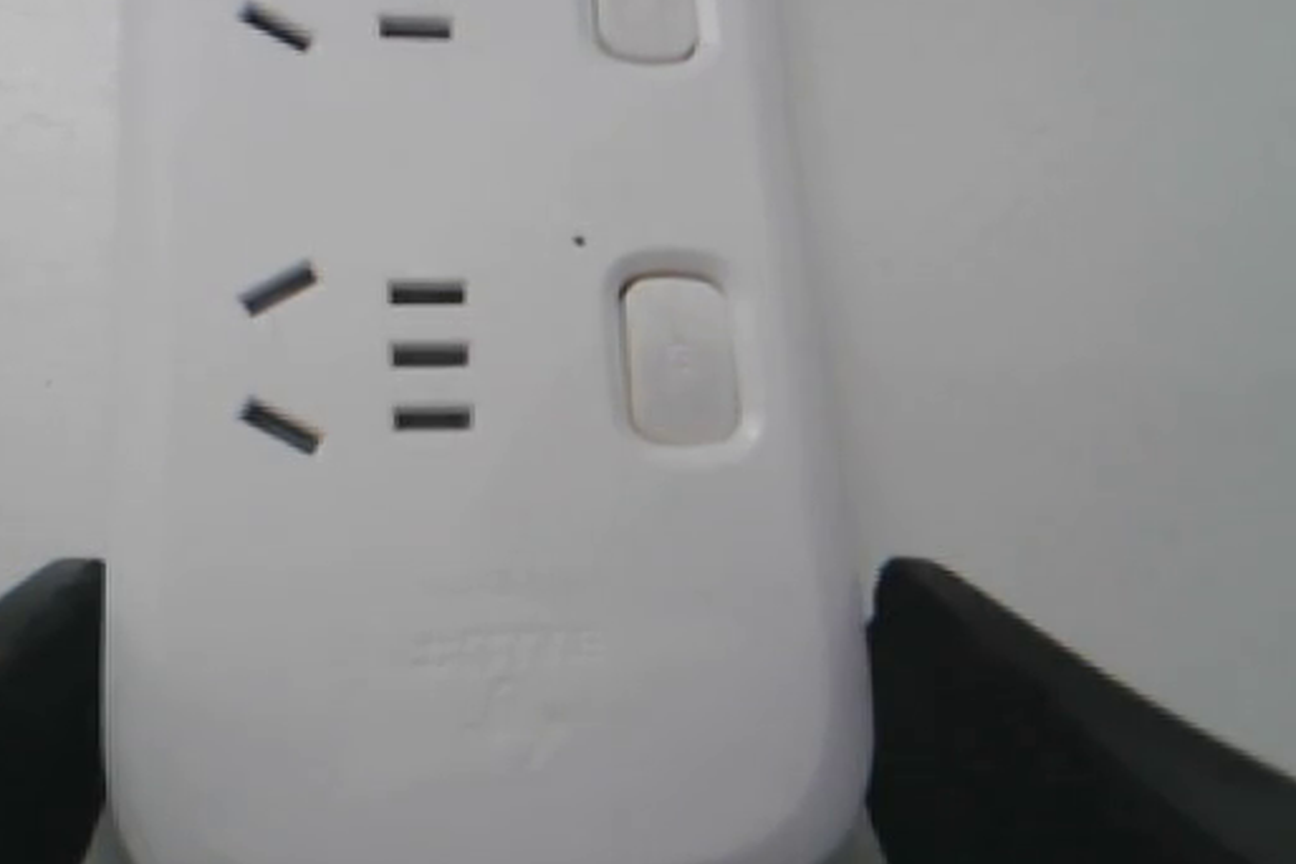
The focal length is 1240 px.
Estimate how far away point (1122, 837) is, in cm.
8.0
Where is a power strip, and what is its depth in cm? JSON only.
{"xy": [486, 607], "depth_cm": 11.4}
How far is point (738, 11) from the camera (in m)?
0.140
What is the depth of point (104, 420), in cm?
14.1
